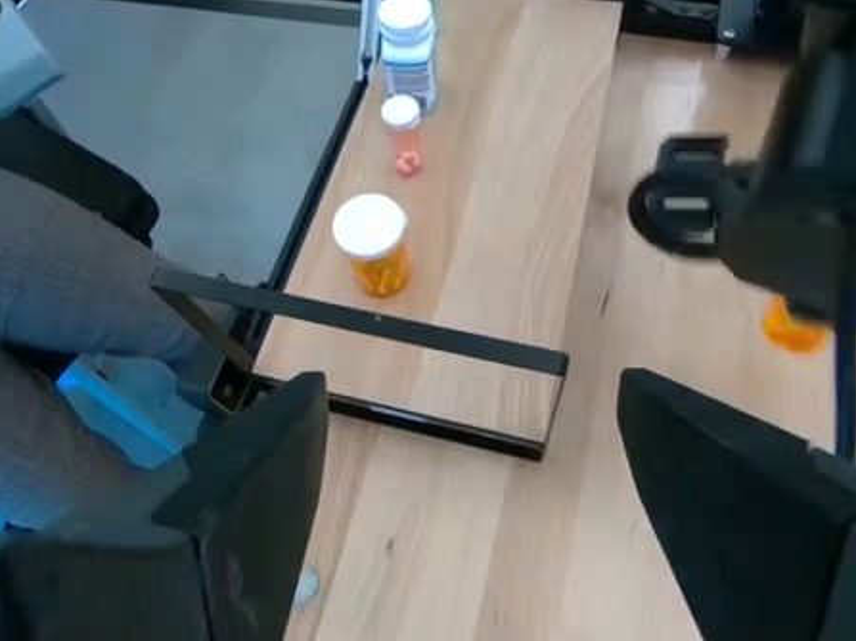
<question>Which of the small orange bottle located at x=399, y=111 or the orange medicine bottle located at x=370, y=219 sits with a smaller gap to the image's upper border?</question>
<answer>the small orange bottle</answer>
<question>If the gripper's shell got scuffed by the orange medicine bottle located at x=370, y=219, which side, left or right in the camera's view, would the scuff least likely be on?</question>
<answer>right</answer>
